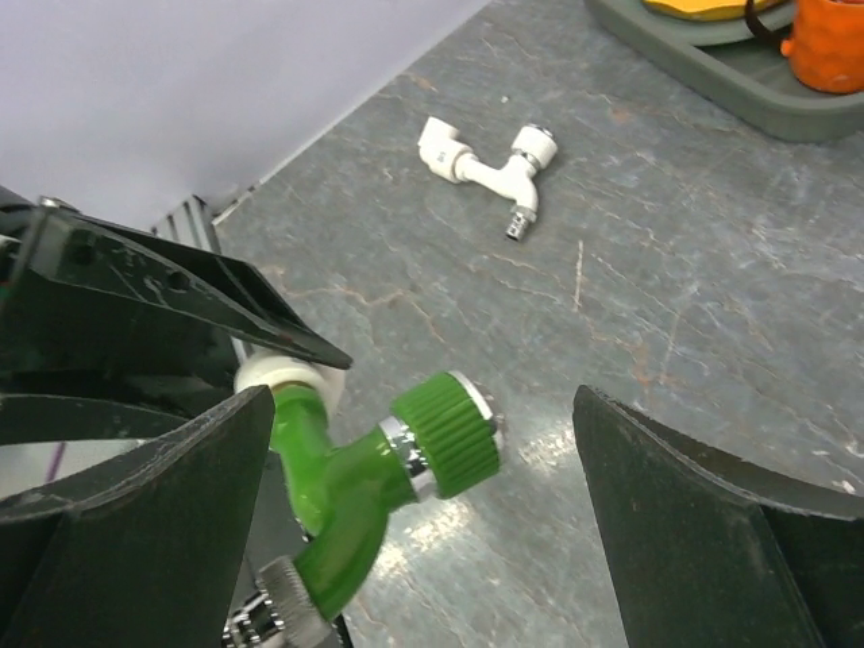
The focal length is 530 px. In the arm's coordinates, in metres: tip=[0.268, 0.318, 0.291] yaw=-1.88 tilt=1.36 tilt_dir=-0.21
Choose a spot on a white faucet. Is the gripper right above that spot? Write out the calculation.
White faucet: pixel (451, 158)
Where the gripper would land: (445, 415)
Gap right in the picture ≈ -0.073 m
Gap up in the picture ≈ 0.326 m
Picture right, in the arm's axes = (cos(yaw), sin(yaw)) = (cos(-1.88), sin(-1.88)) = (-0.304, -0.953)
Picture up, in the arm's axes = (-sin(yaw), cos(yaw)) = (0.953, -0.304)
Move = gap right × picture right + gap up × picture up = -0.073 × (-0.304, -0.953) + 0.326 × (0.953, -0.304) = (0.333, -0.030) m
New position = tip + move = (0.268, 0.318) + (0.333, -0.030) = (0.601, 0.288) m
Distance to move = √(0.333² + (-0.030)²) = 0.334 m
Lined up (within 0.02 m)? 0.334 ≥ 0.02, so no
